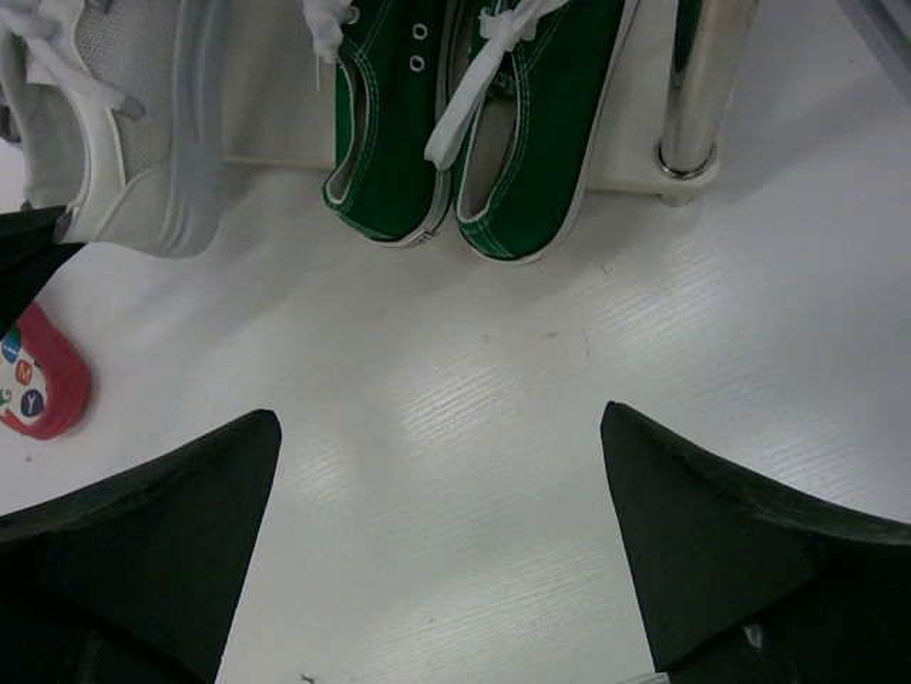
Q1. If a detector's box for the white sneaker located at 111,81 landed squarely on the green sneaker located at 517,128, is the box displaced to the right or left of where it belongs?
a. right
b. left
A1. a

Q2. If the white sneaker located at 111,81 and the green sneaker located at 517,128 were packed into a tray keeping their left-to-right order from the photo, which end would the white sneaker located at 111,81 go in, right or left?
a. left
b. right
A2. a

